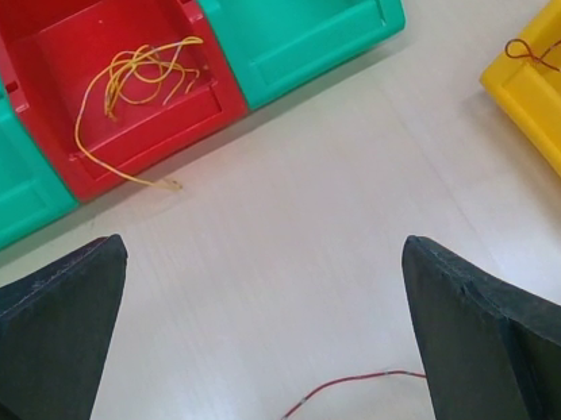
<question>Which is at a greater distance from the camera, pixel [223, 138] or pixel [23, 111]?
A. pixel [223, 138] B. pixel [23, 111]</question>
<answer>A. pixel [223, 138]</answer>
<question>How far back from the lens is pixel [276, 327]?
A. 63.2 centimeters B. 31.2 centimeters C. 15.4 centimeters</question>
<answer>B. 31.2 centimeters</answer>
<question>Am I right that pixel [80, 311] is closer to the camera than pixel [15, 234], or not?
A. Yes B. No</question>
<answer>A. Yes</answer>
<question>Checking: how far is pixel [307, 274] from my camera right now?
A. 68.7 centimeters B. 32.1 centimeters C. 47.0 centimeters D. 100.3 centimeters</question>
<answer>B. 32.1 centimeters</answer>
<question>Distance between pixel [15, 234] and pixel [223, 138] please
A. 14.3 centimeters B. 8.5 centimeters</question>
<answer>A. 14.3 centimeters</answer>
